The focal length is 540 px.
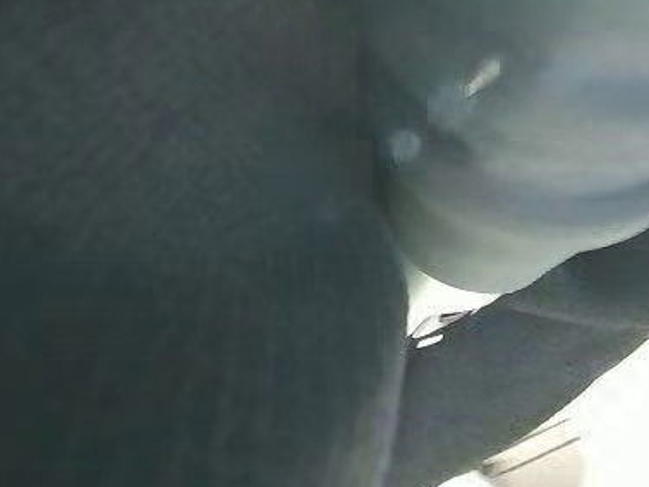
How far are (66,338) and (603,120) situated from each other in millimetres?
72

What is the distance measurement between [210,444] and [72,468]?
1.9 centimetres

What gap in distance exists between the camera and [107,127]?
68mm

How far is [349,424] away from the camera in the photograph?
7.3 cm

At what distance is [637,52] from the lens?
0.067 m

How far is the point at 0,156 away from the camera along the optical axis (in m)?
0.063

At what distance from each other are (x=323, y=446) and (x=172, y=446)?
0.066 ft

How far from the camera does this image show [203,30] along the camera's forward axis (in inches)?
2.95

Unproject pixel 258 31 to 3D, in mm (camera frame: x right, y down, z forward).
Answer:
(-10, -31, 79)

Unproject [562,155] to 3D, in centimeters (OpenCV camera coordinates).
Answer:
(3.2, -1.2, 7.7)

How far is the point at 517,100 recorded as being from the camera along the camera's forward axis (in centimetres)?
7.3

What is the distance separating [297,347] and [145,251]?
2.4 centimetres

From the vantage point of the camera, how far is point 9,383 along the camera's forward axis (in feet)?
0.224

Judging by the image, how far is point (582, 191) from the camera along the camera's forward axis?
3.29 inches

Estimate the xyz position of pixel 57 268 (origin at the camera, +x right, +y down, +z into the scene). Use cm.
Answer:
(-3.3, 0.3, 6.3)

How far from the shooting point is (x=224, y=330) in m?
0.069
